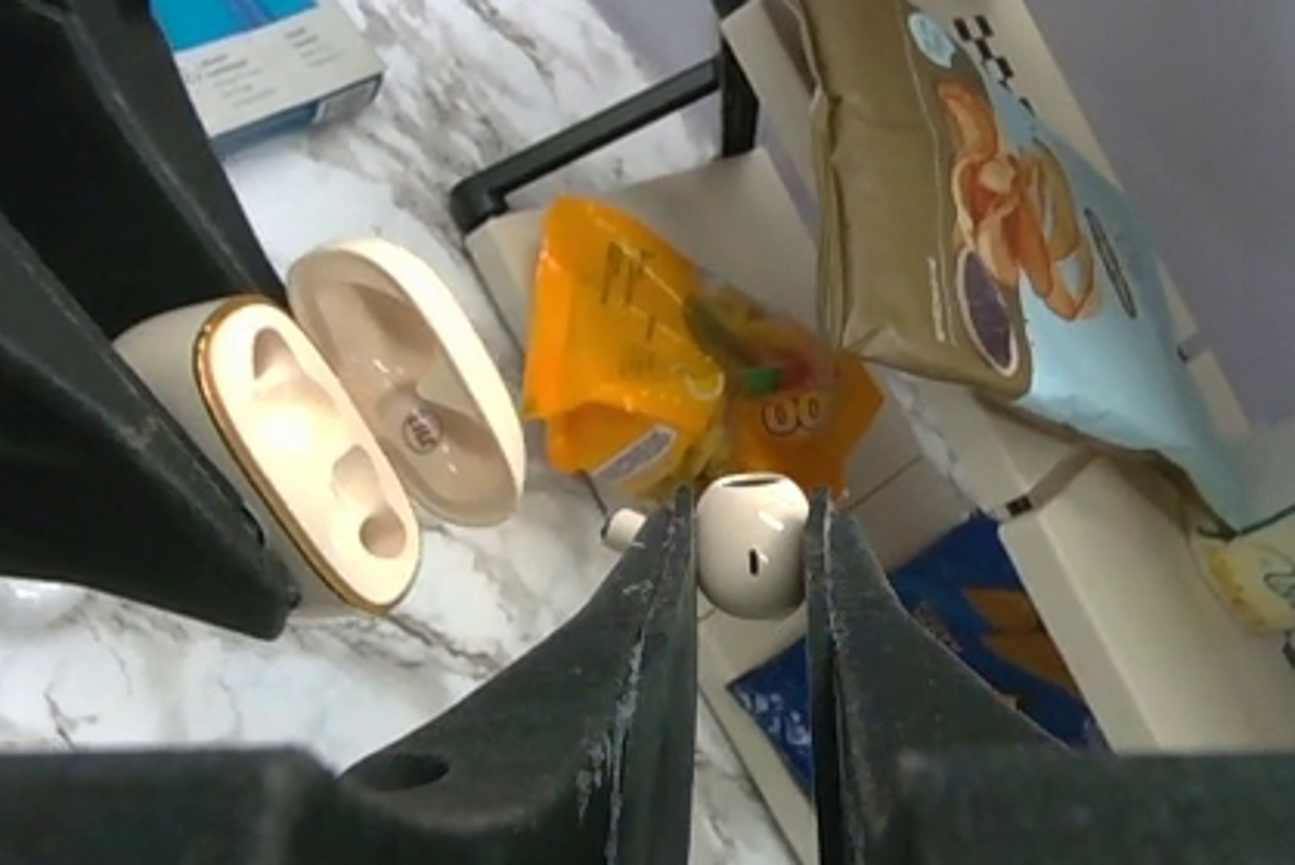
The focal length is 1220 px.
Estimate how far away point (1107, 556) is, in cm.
51.8
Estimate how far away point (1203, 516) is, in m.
0.575
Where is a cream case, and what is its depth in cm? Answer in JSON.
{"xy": [351, 410], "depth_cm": 18.3}
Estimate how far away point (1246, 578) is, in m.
0.571
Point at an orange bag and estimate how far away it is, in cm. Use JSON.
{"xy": [661, 385], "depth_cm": 55.9}
